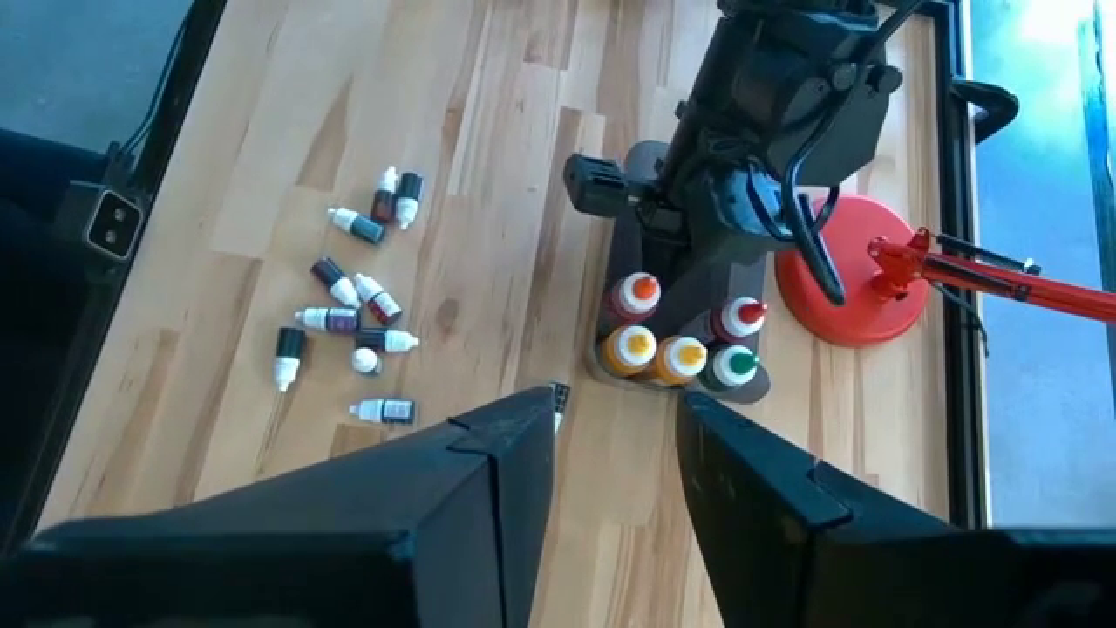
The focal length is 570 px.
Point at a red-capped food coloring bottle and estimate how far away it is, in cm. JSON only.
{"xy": [633, 297], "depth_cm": 39.9}
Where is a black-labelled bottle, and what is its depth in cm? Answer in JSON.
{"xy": [326, 271], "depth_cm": 45.3}
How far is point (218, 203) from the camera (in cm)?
46.7
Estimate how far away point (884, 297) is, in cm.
51.6
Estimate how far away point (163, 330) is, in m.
0.438
